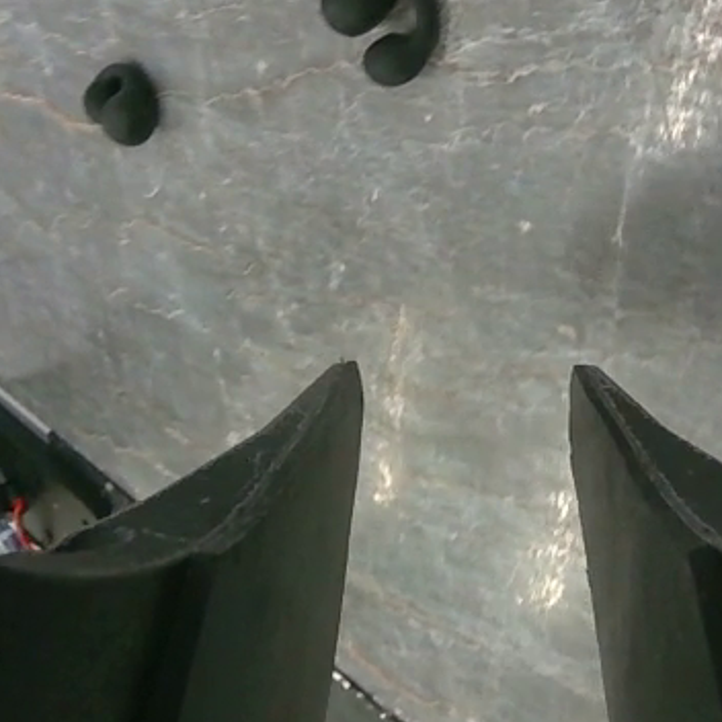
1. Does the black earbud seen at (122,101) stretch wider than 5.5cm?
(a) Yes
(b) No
(b) No
